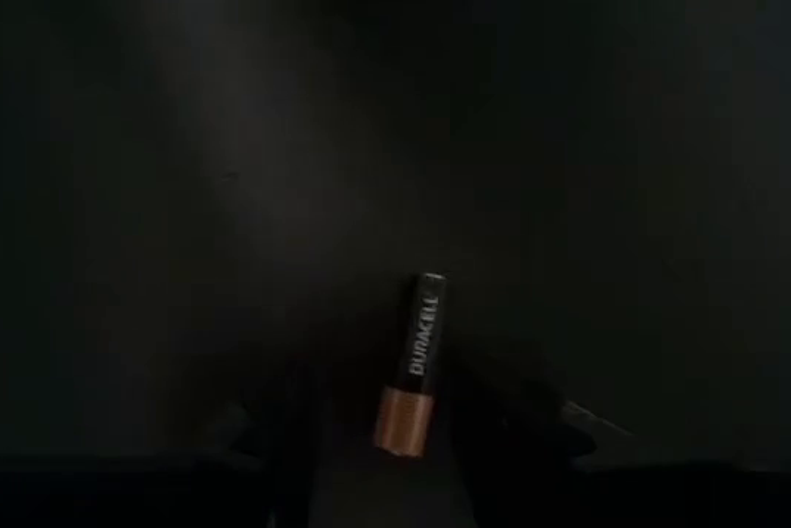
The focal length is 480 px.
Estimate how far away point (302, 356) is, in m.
0.089
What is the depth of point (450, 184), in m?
0.150
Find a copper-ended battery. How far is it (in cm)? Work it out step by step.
Location: (410, 384)
Edge pixels: (397, 455), (428, 274)
Size in the image = sqrt((428 - 397)^2 + (455 - 274)^2) = 184 px
Physical size ≈ 5.3 cm
Depth = focal length * physical size / size in the image = 480 * 5.3 / 184 = 13.8 cm
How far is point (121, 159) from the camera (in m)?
0.155
